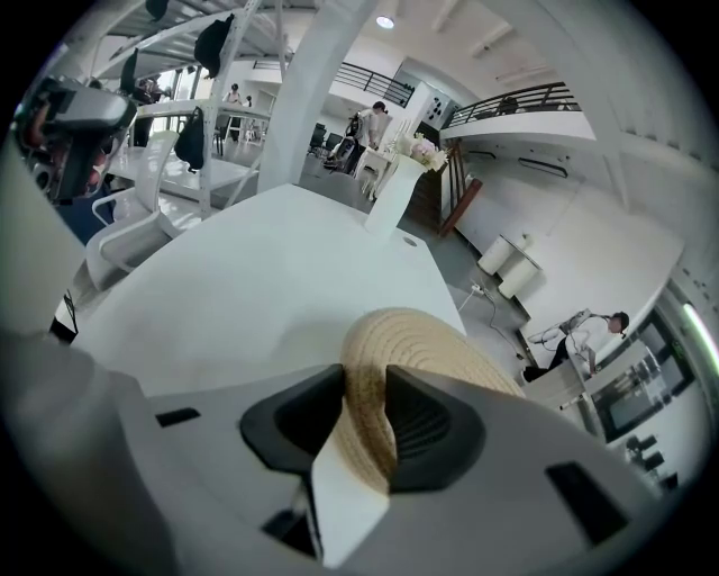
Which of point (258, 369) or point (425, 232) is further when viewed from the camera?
point (425, 232)

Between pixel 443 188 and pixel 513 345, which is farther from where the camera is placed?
pixel 443 188

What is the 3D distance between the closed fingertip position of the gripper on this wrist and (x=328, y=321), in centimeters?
13.1

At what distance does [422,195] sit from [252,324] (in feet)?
13.553

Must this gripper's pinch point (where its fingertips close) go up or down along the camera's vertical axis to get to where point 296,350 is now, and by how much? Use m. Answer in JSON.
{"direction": "down", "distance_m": 0.025}

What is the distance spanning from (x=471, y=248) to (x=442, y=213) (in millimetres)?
1090

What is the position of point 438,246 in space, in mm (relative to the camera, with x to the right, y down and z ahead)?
(1212, -596, 2590)

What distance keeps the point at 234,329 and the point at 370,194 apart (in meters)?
3.184

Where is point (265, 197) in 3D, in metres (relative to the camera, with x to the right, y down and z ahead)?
(-0.283, -0.249, 0.420)

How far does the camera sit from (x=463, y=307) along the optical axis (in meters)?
1.891

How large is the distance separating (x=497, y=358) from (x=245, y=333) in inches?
93.50

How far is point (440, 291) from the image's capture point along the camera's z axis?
1.400 ft

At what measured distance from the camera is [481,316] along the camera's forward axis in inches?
77.52

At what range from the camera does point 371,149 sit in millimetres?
2545

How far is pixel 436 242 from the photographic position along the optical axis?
8.848 ft

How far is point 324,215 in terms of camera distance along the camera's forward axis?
0.473 metres

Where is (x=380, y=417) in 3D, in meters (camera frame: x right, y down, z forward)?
(0.011, 0.093, 0.100)

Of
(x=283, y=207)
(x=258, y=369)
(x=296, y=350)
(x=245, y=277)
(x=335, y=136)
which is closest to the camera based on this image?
(x=258, y=369)

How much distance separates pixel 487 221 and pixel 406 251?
4098mm

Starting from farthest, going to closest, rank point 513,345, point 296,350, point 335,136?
point 335,136 > point 513,345 > point 296,350

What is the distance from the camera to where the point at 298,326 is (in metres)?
0.206

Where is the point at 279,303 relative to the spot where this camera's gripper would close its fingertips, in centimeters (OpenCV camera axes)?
(-10.9, -2.6, 11.1)

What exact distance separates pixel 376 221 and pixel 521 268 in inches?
117.64

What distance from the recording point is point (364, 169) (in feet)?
8.702

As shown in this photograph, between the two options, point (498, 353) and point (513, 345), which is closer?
point (498, 353)

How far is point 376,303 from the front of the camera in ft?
0.972

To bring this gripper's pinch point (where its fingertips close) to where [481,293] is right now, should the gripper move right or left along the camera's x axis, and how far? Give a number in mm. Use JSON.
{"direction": "right", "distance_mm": 1475}
